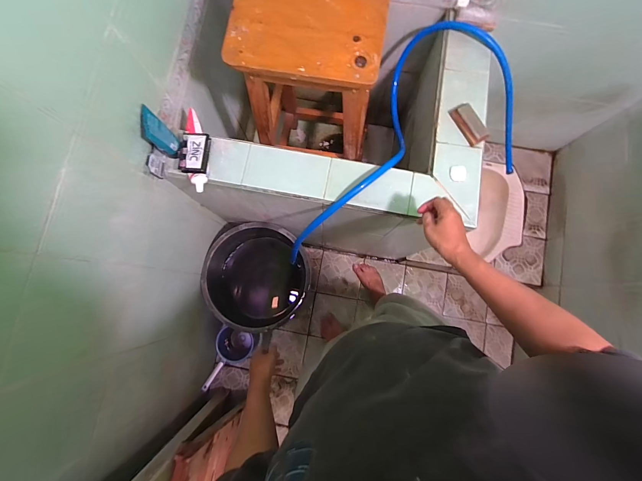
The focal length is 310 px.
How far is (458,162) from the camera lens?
0.745m

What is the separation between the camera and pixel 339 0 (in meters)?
0.597

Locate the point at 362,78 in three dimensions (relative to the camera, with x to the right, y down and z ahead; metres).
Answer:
(0.077, -0.301, 0.566)

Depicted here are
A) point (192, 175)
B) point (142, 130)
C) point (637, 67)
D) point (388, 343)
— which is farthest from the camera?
point (637, 67)

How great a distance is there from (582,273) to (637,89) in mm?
611

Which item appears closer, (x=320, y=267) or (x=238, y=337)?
(x=238, y=337)

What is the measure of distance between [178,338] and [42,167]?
0.712 meters

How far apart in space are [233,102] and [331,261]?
2.635 ft

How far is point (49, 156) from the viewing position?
452mm

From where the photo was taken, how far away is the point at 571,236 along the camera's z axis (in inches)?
46.88

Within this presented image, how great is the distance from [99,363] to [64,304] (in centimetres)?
19.8

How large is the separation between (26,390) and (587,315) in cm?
150.3

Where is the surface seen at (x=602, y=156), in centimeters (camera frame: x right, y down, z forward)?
(101.1, -30.1, 109.5)

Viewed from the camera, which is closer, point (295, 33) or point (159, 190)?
point (295, 33)

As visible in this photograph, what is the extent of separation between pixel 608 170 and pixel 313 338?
1.313 meters

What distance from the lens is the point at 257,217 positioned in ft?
3.499

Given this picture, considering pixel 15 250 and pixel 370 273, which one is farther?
pixel 370 273

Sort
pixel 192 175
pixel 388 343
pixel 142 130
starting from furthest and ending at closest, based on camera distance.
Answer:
pixel 192 175, pixel 142 130, pixel 388 343

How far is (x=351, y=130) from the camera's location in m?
0.748

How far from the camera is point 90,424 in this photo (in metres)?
0.670

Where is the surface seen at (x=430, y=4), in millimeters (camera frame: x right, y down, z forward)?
(291, -629, 812)

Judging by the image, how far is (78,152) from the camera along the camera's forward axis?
49.9 centimetres

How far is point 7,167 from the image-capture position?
40.5 cm
